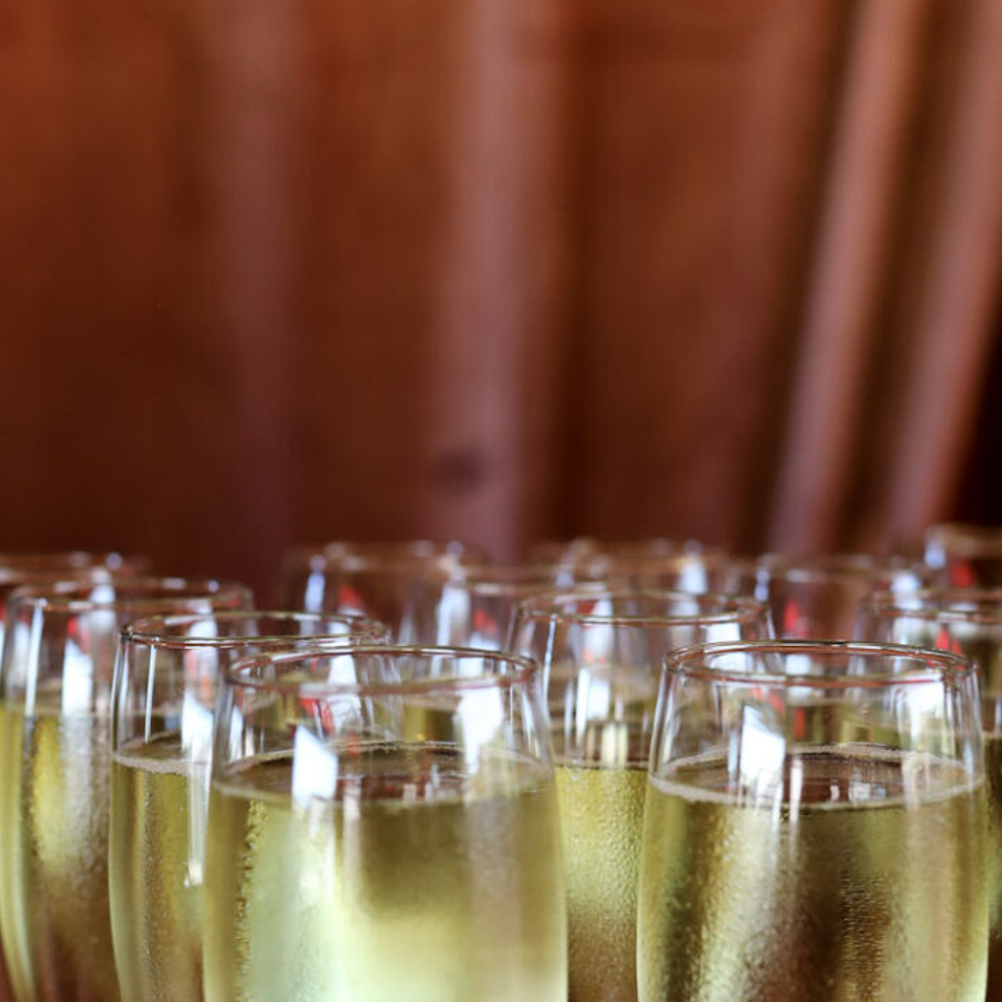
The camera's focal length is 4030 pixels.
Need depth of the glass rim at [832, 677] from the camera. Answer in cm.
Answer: 59.7 cm
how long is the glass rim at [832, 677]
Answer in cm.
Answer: 4.7 cm
